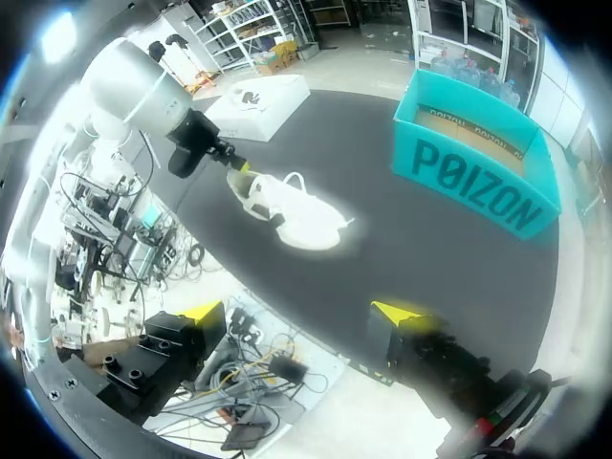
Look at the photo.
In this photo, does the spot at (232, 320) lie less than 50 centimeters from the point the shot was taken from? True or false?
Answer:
false
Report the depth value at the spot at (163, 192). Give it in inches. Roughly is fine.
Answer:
It's roughly 29 inches from the lens.
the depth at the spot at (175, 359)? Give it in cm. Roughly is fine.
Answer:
Roughly 6 centimeters from the viewpoint.
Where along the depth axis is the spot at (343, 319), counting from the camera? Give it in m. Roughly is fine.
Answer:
Around 0.35 meters.
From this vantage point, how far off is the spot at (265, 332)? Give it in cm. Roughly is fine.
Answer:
Somewhere near 102 centimeters.
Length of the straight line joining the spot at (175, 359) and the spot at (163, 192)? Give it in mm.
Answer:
roughly 915 millimeters
